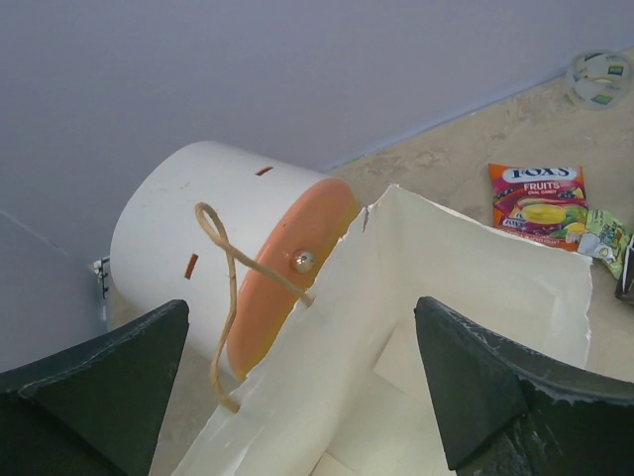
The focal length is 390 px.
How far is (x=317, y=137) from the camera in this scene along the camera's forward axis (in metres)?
0.631

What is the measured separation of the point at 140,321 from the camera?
116mm

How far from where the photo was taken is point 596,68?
65.8 cm

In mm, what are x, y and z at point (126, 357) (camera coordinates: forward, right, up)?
(100, -51, -30)

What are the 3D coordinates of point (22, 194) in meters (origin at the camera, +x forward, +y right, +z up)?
(0.524, -0.412, 0.064)

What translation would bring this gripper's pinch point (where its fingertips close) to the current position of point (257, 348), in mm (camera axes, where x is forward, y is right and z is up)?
(197, -50, -71)

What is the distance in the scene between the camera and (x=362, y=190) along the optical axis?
25.32 inches

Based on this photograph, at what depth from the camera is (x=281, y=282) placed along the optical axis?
327 mm

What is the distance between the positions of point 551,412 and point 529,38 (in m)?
0.727

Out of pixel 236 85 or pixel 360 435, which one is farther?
pixel 236 85

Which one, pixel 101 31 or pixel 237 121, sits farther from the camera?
pixel 237 121

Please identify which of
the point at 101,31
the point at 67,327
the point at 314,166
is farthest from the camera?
the point at 314,166

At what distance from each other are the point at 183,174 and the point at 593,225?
511 mm

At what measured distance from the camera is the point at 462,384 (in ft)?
0.335

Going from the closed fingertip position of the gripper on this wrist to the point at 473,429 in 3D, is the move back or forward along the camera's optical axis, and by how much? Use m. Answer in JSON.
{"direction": "back", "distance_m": 0.053}

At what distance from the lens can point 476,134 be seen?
2.165 feet

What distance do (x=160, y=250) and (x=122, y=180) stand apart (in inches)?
10.99

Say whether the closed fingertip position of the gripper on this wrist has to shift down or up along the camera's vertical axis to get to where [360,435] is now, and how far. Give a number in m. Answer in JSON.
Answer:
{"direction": "down", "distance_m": 0.206}

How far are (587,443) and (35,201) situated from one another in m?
0.662

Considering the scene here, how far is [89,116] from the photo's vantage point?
476 millimetres

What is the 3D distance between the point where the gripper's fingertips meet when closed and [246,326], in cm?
18.7

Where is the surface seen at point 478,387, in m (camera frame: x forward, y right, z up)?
(0.092, 0.038, -0.035)

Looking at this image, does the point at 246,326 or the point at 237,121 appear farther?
the point at 237,121

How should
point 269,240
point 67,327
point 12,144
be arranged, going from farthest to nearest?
1. point 67,327
2. point 12,144
3. point 269,240

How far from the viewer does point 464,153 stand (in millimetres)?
645

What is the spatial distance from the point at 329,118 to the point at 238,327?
1.330 feet

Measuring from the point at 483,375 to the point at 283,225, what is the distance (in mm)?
249
